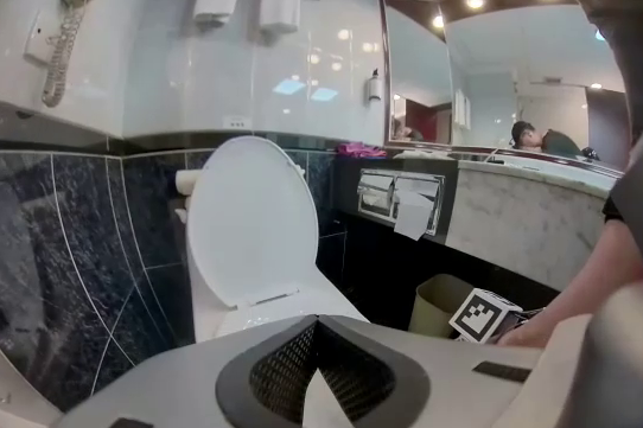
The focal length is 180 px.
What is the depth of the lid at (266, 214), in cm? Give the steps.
Real size ≈ 34.7 cm
Edge pixels: (188, 238), (312, 201)
Size in the image = √((312 − 188)² + (238 − 201)²) = 129 px
Depth = focal length × real size ÷ size in the image = 180 × 34.7 ÷ 129 = 48.4 cm
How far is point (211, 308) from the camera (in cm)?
42.2
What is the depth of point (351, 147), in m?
0.764
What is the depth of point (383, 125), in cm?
88.4
